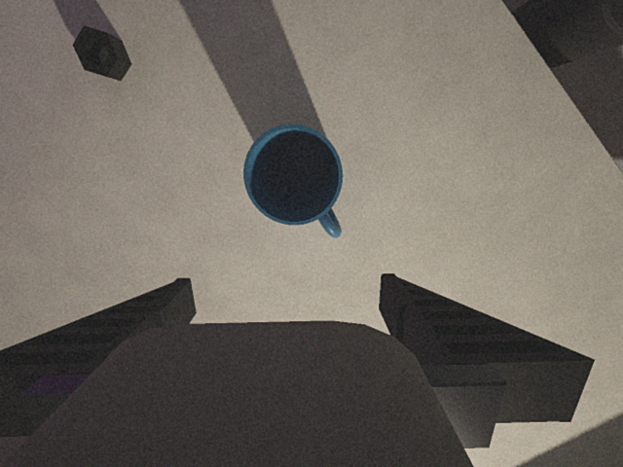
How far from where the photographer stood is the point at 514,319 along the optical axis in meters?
0.363

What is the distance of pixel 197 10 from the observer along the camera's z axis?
25.8cm

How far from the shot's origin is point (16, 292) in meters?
0.375

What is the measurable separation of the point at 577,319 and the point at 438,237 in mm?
240

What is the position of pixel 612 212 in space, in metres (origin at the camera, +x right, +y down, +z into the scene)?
(0.360, -0.025, 0.310)

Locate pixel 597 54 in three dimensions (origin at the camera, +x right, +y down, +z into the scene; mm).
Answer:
(543, -339, 493)

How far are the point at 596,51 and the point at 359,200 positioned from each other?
0.288 meters

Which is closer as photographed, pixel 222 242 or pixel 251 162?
pixel 251 162

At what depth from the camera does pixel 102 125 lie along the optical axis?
29.6cm

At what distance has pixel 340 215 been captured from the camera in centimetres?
32.2

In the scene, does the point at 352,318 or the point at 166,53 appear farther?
the point at 352,318

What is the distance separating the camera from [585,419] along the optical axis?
0.421 meters

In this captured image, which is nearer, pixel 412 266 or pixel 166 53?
pixel 166 53

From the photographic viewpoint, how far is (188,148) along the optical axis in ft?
0.989

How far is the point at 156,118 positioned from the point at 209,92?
6.9cm

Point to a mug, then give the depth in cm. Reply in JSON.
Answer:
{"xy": [294, 176], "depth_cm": 30.4}

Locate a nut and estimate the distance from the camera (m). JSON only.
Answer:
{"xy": [91, 51], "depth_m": 0.264}

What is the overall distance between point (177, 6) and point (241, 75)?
0.276ft

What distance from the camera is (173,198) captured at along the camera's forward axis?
0.322 metres
